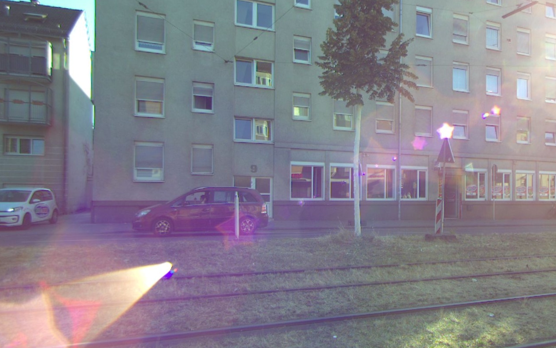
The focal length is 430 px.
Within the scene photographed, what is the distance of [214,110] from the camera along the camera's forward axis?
20476mm

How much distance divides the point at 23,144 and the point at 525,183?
33.8 metres

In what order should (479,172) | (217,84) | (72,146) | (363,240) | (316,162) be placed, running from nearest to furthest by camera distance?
(363,240)
(217,84)
(316,162)
(479,172)
(72,146)

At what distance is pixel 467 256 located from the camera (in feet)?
29.2

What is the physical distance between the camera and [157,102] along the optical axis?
789 inches

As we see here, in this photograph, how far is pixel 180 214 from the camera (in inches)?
581

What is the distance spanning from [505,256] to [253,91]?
14753 mm

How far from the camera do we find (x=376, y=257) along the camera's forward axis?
345 inches

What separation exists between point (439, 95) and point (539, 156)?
336 inches

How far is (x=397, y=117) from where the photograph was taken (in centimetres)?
2307

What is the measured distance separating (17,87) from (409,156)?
1048 inches

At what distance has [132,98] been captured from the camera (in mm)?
19632

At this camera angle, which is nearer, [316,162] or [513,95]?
[316,162]

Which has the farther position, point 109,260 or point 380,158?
point 380,158

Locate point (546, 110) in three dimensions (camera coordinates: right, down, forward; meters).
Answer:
(17.66, -4.02, 26.74)

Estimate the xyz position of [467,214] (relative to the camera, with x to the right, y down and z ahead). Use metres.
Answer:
(11.31, 2.30, 24.69)

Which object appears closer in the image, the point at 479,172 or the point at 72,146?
the point at 479,172

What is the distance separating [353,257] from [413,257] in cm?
128

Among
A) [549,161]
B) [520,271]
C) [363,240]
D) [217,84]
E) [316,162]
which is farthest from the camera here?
[549,161]

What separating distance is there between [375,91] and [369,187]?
70.1 ft

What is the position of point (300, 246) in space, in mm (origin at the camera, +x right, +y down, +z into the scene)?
(516, 1577, 9751)

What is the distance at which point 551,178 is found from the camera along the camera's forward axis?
26.9 metres

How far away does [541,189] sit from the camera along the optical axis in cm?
2665
